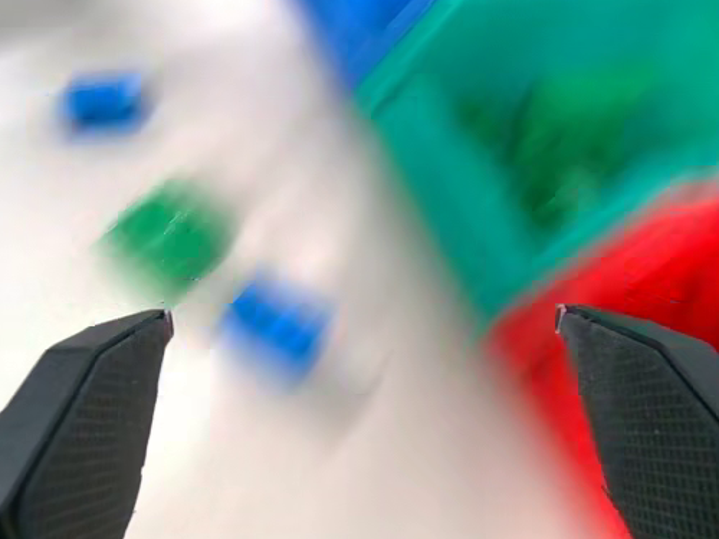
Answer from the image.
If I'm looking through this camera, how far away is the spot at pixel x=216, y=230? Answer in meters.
0.213 m
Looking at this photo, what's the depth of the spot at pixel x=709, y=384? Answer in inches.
2.8 in
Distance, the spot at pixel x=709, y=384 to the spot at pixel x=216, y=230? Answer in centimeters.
17.4 cm
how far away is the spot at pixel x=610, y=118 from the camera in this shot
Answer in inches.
10.4 in
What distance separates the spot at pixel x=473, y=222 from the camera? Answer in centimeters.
19.9 cm
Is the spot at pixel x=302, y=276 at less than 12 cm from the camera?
no
